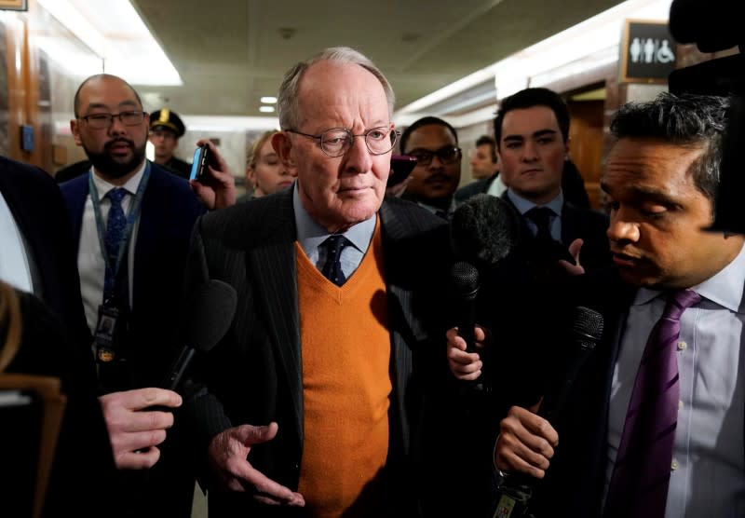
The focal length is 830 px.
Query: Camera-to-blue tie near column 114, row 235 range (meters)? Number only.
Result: 1.751
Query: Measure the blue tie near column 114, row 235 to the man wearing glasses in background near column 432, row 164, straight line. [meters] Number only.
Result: 0.768
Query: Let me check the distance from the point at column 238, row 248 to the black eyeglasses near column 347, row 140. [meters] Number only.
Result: 0.227
